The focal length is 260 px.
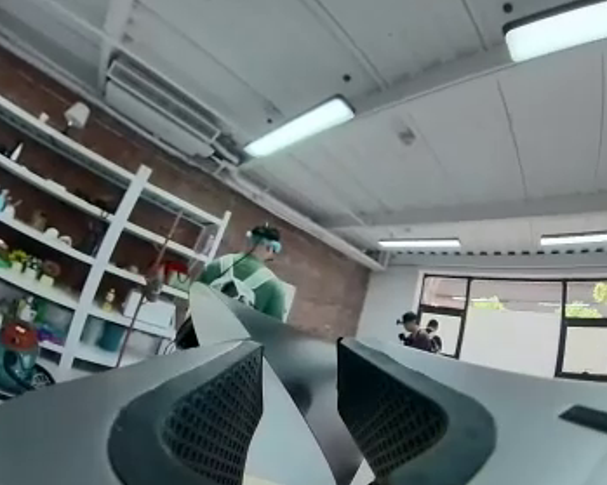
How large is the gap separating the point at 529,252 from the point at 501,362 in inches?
71.88

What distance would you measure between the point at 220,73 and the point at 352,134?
4.336 ft

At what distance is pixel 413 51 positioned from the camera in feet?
4.350

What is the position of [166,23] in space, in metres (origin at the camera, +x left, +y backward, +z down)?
(1.073, -1.488, -1.687)

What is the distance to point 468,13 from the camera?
97.4 centimetres

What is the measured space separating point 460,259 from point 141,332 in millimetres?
4981

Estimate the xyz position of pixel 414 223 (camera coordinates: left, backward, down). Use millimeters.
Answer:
(-1444, -3262, -232)

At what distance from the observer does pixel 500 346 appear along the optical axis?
12.079 feet

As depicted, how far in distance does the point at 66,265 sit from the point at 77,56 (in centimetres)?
228.5

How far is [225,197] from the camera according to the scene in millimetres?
3400

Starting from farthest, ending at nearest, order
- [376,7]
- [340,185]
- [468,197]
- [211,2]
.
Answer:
[340,185] → [468,197] → [211,2] → [376,7]

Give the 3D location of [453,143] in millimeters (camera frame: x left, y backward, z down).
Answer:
(-1293, -1987, -829)

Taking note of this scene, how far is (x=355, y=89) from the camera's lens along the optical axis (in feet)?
5.797

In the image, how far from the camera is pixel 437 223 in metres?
3.049

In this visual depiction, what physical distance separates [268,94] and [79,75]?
7.420ft

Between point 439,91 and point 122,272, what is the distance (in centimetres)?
281.0

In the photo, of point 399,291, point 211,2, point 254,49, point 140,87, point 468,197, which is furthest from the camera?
point 399,291

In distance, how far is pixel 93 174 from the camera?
226.5cm

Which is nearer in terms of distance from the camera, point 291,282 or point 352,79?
point 352,79

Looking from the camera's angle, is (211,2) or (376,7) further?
(211,2)

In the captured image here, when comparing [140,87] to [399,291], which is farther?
[399,291]

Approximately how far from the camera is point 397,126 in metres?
2.013

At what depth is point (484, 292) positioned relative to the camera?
4.125 m
